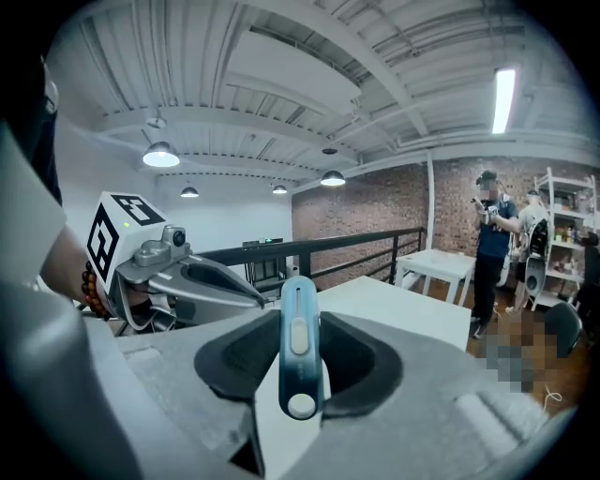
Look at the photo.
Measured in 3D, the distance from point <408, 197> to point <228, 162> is 4.45 meters.
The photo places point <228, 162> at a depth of 3.16 meters.
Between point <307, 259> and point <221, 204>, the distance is 4.53 meters.
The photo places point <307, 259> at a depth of 0.84 meters.
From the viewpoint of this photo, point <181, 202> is 3.49 meters away.
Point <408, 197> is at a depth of 2.70 meters.
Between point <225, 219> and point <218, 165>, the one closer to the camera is point <218, 165>.
